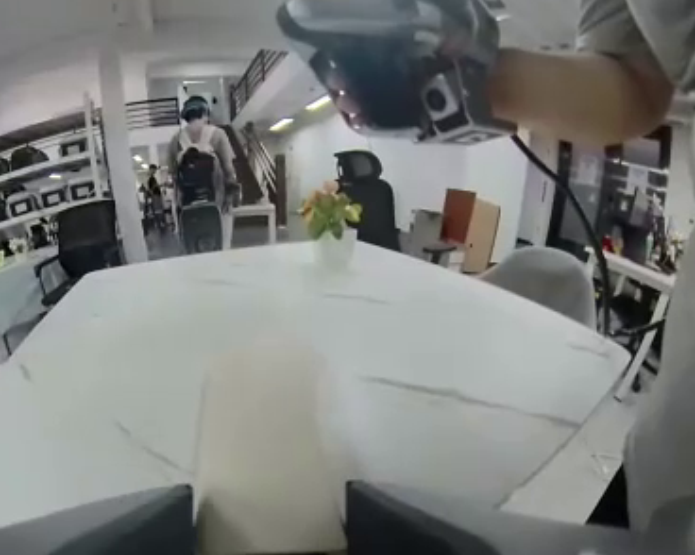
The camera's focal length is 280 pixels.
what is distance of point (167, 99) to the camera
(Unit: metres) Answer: 6.60 m
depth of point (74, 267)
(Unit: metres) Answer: 1.49 m
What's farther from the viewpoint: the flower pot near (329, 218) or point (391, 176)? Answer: Point (391, 176)
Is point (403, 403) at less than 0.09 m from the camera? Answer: No
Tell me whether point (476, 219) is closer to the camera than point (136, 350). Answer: No
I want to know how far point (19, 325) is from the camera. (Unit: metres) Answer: 1.33 m
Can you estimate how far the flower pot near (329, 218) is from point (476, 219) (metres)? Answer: 3.20 m
